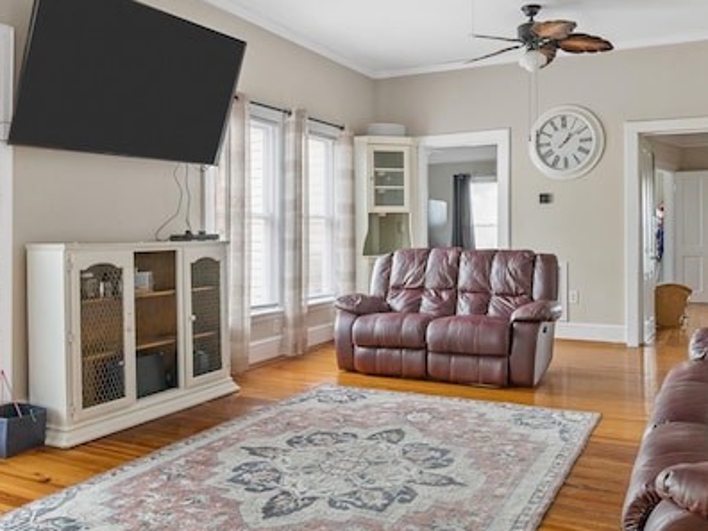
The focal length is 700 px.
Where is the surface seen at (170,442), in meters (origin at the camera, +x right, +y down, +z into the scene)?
(-0.95, 0.91, 3.70)

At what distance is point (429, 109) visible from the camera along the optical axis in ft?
24.1

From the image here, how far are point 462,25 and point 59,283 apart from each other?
3.89 metres

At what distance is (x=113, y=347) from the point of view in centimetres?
396

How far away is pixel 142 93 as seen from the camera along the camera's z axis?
4127 millimetres

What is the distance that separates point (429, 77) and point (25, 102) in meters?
4.67

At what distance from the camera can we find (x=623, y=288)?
21.4 ft

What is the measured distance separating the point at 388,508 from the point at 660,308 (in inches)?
234

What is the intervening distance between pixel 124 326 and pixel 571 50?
3.56 meters

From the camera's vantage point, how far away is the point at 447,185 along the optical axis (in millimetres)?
11289

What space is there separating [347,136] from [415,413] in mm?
3532

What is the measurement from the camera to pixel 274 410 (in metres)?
4.27

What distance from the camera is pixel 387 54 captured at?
22.4ft

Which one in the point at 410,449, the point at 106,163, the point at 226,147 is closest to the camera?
the point at 410,449

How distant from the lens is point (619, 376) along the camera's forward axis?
205 inches

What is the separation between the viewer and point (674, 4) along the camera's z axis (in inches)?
208

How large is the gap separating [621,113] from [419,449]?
434 cm

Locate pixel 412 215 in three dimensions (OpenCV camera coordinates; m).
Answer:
(0.61, -0.53, 7.34)

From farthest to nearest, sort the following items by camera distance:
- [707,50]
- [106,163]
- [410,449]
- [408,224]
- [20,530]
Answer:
[408,224] > [707,50] > [106,163] > [410,449] > [20,530]

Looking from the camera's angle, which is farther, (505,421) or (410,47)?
(410,47)

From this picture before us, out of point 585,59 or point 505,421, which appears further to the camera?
point 585,59

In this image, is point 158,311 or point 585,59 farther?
point 585,59

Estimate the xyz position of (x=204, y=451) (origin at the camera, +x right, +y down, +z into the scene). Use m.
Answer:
(-0.73, 0.91, 3.51)
